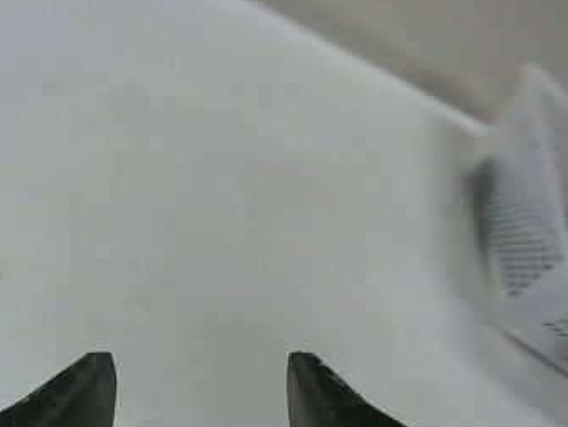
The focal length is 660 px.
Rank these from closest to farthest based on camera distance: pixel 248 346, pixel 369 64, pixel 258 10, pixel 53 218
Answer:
pixel 53 218 → pixel 248 346 → pixel 258 10 → pixel 369 64

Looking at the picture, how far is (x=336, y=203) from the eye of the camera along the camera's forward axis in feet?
1.880

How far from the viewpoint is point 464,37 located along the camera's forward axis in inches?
31.85

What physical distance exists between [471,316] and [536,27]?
14.99 inches

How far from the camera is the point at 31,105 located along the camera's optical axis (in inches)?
16.08

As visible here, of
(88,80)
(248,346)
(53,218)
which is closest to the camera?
(53,218)

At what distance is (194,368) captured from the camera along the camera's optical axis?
379 millimetres

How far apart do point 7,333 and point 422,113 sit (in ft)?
1.912

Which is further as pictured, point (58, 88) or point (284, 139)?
point (284, 139)

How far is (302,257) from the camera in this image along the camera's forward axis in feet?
1.650

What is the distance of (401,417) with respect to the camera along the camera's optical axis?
0.477 metres

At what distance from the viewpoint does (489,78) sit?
87.2 cm

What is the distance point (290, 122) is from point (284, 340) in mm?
226

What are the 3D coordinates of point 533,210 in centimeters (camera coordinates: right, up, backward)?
(23.2, 0.1, -64.2)

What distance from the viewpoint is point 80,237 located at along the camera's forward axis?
37.7cm

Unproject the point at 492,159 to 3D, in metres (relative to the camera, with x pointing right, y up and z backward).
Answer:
(0.228, 0.057, -0.761)

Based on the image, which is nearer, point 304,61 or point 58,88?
point 58,88

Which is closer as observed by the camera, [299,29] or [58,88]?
[58,88]

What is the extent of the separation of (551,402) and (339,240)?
0.896ft

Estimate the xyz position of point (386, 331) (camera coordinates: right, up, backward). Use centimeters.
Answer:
(8.0, -9.4, -52.1)

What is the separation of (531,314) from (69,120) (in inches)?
17.10

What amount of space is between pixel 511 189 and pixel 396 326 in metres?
0.239

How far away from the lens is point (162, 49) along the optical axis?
1.738 feet
